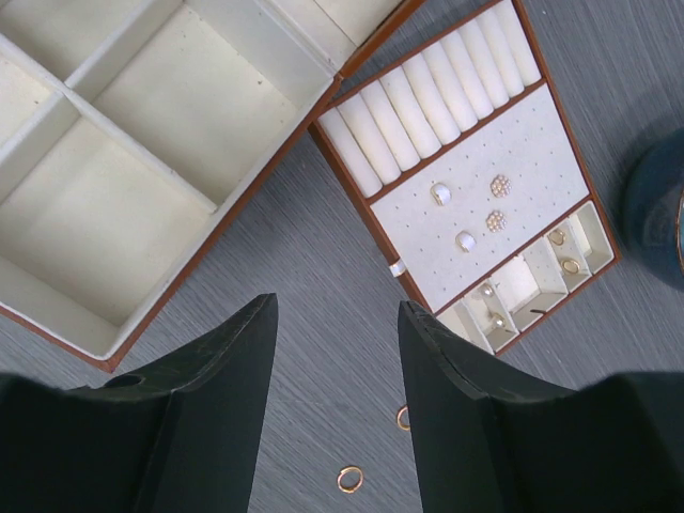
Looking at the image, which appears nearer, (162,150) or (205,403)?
(205,403)

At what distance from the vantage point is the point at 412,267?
10.70 inches

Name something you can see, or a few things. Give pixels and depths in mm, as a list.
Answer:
- brown insert tray (369, 223): 271 mm

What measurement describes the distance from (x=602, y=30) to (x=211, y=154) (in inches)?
11.65

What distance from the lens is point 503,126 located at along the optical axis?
27.3cm

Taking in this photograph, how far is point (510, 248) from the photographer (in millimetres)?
291

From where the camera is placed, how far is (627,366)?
0.38 metres

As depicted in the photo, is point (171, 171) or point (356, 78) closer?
point (171, 171)

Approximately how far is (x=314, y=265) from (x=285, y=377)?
3.18 inches

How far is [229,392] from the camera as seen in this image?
8.8 centimetres

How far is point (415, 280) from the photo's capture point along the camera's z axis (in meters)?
0.27

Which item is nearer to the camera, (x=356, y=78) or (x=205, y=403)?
(x=205, y=403)

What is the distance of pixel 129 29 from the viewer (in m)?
0.20

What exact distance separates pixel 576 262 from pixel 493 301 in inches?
2.92

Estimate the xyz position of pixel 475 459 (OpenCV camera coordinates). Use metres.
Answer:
(0.020, 0.031, 0.064)

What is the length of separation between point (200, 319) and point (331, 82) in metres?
0.16

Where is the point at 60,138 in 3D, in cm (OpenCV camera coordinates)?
(-15.1, -6.3, 22.1)

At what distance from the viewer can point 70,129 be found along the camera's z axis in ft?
0.73
